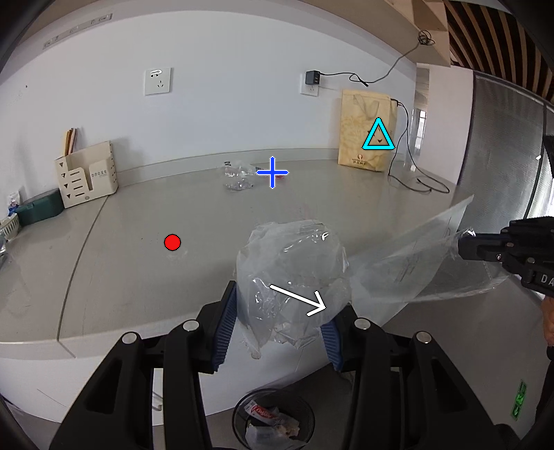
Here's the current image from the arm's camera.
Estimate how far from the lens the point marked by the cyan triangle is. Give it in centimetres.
72.5 cm
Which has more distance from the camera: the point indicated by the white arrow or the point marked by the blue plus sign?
the point marked by the blue plus sign
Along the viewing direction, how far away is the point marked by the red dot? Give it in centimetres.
33.8 cm
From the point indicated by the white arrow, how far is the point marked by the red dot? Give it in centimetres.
31.6 cm
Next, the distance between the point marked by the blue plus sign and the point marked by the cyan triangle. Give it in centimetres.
48.0 cm
